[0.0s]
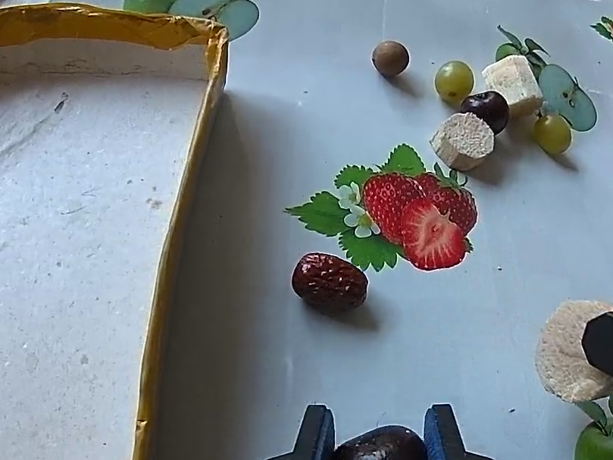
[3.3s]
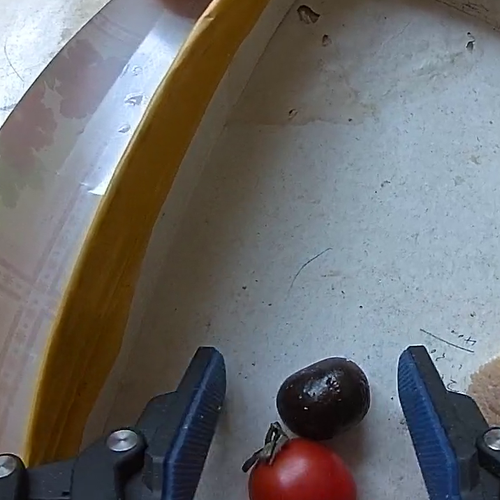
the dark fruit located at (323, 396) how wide Around 2.7 cm.
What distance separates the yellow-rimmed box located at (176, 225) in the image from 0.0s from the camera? Around 14.1 cm.
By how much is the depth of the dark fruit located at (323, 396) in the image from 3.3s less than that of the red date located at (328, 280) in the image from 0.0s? 6.3 cm.
